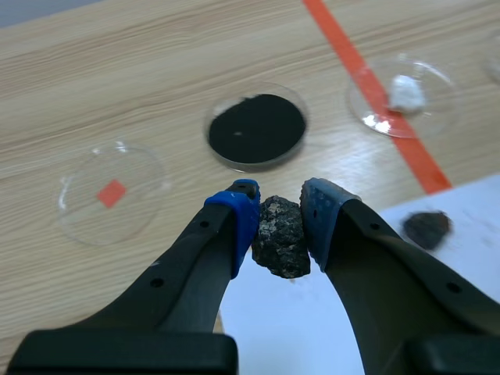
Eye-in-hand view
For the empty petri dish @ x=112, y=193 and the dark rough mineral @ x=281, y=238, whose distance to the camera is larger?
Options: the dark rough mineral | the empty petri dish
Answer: the empty petri dish
